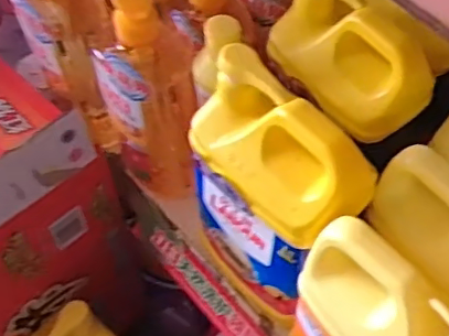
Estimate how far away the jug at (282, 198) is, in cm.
52.2
